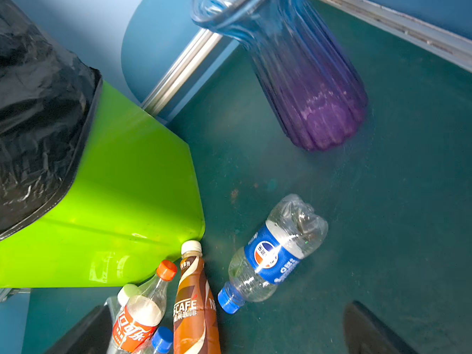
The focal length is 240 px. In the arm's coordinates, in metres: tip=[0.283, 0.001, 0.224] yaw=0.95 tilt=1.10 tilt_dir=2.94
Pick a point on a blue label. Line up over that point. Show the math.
Blue label: at (271, 260)
Spot straight below the gripper: (347, 313)
Offset right in the picture ≈ -0.052 m
Offset up in the picture ≈ 0.049 m
Picture right, in the arm's axes = (cos(yaw), sin(yaw)) = (cos(0.95), sin(0.95)) = (0.582, 0.813)
Picture up, in the arm's axes = (-sin(yaw), cos(yaw)) = (-0.813, 0.582)
Move = offset right × picture right + offset up × picture up = -0.052 × (0.582, 0.813) + 0.049 × (-0.813, 0.582) = (-0.070, -0.014) m
New position = tip + move = (0.283, 0.001) + (-0.070, -0.014) = (0.213, -0.013) m
Length of the move = √((-0.070)² + (-0.014)²) = 0.071 m
Lined up to begin with (within 0.02 m)? 0.071 ≥ 0.02, so no
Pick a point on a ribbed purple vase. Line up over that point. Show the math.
Ribbed purple vase: at (310, 80)
Spot straight below the gripper: (347, 313)
Offset right in the picture ≈ 0.037 m, ignoring height (the point only appears left of the landing spot because of the viewpoint)
Offset up in the picture ≈ 0.187 m
Picture right, in the arm's axes = (cos(yaw), sin(yaw)) = (cos(0.95), sin(0.95)) = (0.582, 0.813)
Picture up, in the arm's axes = (-sin(yaw), cos(yaw)) = (-0.813, 0.582)
Move = offset right × picture right + offset up × picture up = 0.037 × (0.582, 0.813) + 0.187 × (-0.813, 0.582) = (-0.130, 0.139) m
New position = tip + move = (0.283, 0.001) + (-0.130, 0.139) = (0.153, 0.140) m
Length of the move = √((-0.130)² + 0.139²) = 0.190 m
Lined up to begin with (within 0.02 m)? 0.190 ≥ 0.02, so no
